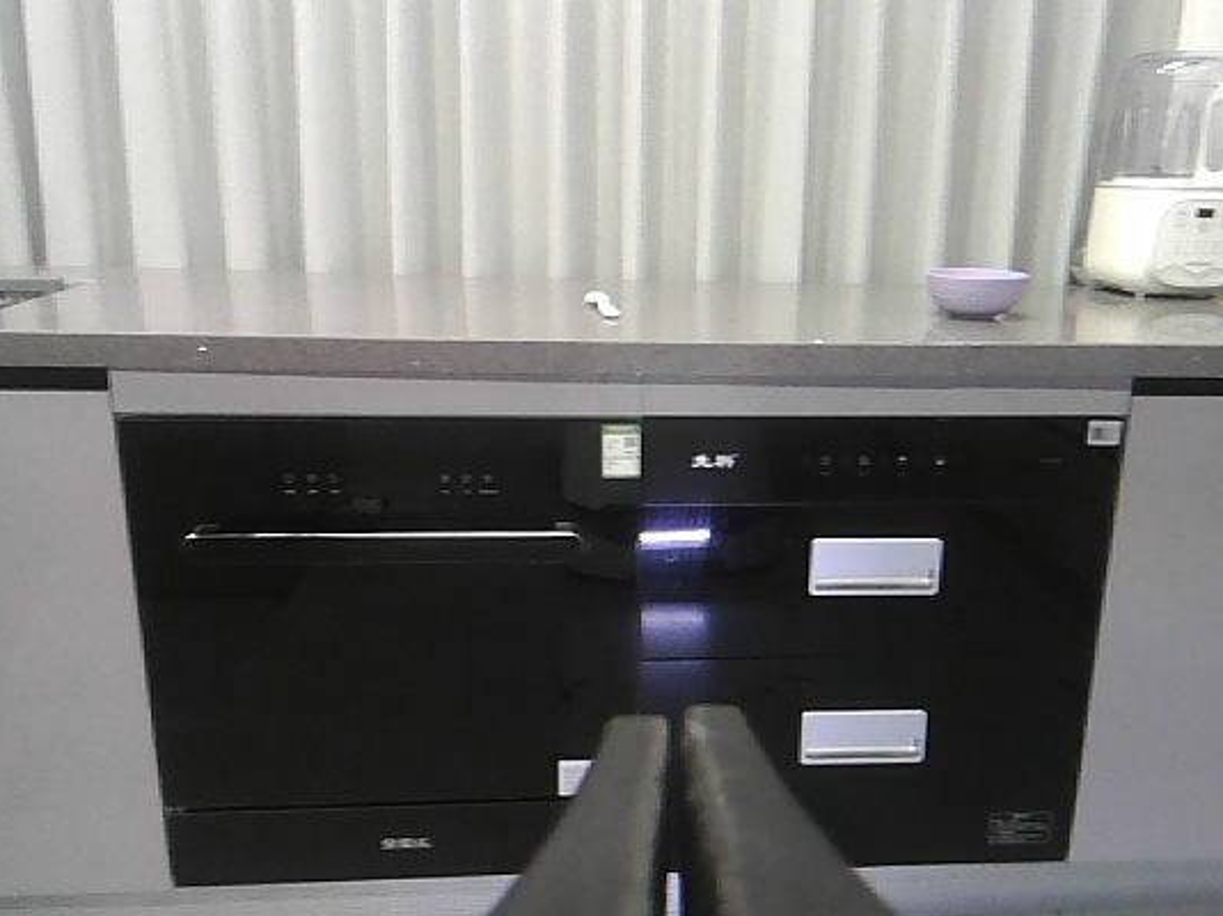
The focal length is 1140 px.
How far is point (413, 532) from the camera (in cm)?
132.6
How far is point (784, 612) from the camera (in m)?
1.42
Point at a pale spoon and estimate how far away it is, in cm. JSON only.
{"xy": [603, 301], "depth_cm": 153.0}
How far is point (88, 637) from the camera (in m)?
1.33
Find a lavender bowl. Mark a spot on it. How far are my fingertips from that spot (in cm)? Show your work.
Where the fingertips would meet: pixel (666, 789), depth ≈ 12.0 cm
Lavender bowl: pixel (981, 291), depth ≈ 146.3 cm
Ahead = object depth - fingertip depth = 146.3 - 12.0 = 134.3 cm
Right of the fingertips ≈ 40.6 cm
Down from the fingertips ≈ -30.4 cm
Straight-line distance = √(ahead² + right² + down²) = √(134.3² + 40.6² + (-30.4)²) = 143.6 cm
